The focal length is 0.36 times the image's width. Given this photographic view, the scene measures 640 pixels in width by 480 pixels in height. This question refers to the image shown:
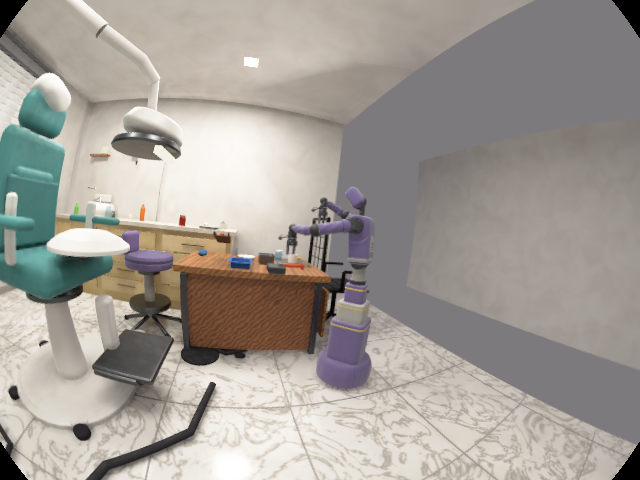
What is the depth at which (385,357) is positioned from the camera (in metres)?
1.934

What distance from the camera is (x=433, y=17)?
1049mm

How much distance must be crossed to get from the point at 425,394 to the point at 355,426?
26.03 inches

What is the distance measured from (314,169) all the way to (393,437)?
11.299 feet

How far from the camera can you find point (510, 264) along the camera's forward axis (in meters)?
2.817

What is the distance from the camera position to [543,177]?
2227mm

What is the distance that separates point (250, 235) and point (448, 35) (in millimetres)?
3442

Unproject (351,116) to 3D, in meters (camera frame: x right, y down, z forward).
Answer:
(0.501, -1.964, 3.238)

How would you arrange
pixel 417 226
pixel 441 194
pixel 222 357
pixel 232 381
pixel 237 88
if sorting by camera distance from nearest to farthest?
pixel 232 381, pixel 222 357, pixel 237 88, pixel 441 194, pixel 417 226

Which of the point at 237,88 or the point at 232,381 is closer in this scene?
the point at 232,381

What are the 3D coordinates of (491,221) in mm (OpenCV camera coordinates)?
(3058, -330, 3256)

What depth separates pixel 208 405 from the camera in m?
1.023

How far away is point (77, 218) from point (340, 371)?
2205mm

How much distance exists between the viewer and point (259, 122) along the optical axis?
3.126m

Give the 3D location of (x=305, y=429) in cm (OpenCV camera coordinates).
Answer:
(-8.3, 108.9, 99.1)

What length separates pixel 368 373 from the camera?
1.492 meters

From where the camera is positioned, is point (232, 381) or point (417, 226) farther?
point (417, 226)

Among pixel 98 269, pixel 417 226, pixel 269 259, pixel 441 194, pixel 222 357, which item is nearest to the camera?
pixel 98 269

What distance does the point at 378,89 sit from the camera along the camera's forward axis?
93.57 inches

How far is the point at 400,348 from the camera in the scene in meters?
2.124

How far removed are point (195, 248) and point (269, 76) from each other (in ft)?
7.496

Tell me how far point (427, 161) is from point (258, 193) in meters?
4.125
